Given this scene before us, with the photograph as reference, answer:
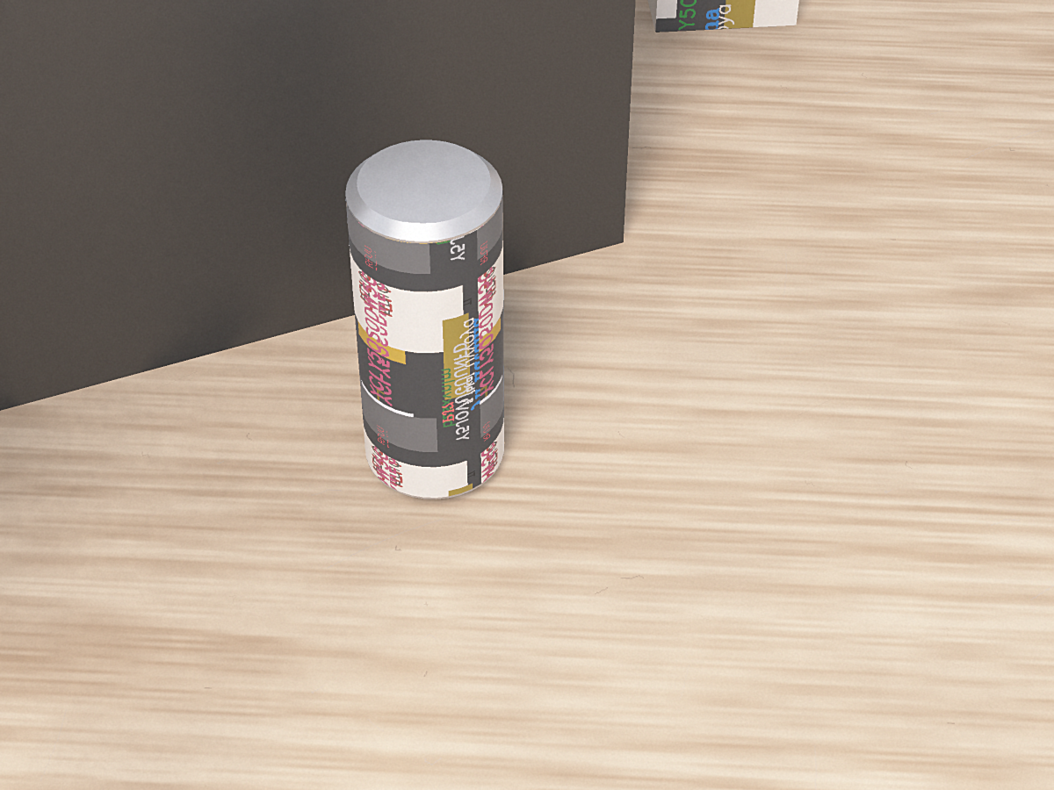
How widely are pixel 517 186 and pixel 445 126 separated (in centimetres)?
4.9

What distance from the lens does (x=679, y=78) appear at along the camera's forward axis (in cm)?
92.9

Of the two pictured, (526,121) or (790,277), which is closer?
(526,121)

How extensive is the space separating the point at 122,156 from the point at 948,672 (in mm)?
347

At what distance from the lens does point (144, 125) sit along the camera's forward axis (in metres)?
0.707

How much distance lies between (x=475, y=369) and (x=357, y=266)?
0.190 feet

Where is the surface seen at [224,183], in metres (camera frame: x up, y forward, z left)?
(0.080, 0.738, 0.114)

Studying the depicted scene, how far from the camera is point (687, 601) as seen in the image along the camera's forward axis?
70.3cm

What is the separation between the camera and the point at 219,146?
2.382 ft

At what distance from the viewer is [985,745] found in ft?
2.163

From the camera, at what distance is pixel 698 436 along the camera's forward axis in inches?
29.97

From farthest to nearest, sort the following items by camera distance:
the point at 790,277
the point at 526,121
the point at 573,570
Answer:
the point at 790,277 > the point at 526,121 > the point at 573,570

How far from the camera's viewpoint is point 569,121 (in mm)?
786

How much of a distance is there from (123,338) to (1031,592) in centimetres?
35.8

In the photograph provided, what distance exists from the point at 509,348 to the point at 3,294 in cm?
20.0

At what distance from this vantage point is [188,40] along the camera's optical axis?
691 mm

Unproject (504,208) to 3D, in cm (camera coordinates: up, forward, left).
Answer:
(7.6, 80.3, 0.9)

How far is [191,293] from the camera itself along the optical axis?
76.8 centimetres

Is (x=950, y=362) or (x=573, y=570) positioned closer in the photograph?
(x=573, y=570)

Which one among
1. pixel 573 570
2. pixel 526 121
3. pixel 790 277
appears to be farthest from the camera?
pixel 790 277

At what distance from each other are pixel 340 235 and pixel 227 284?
4.9 centimetres

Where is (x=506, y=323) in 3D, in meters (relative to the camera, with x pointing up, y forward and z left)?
(0.029, 0.807, 0.008)
